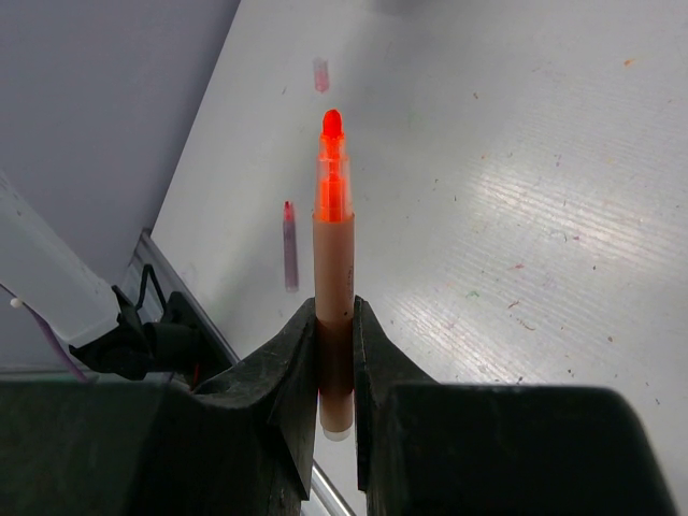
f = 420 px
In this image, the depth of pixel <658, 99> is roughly 0.260 m.
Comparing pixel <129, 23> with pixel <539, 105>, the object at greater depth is pixel <129, 23>.
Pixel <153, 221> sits 0.758 m from the camera.
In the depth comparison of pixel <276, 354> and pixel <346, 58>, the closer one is pixel <276, 354>.
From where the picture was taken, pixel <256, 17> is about 0.618 m away.
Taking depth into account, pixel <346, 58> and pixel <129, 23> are 0.369 m apart.
